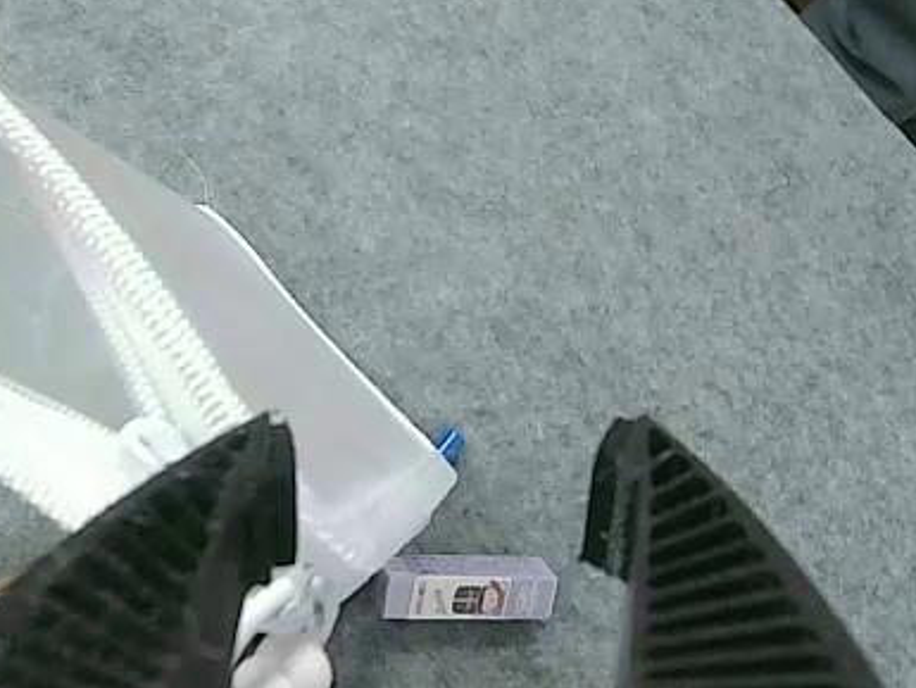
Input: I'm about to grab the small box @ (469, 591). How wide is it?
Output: Somewhere near 2.0 cm.
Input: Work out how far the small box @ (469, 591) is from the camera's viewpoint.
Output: The camera is 35.3 cm from the small box @ (469, 591).
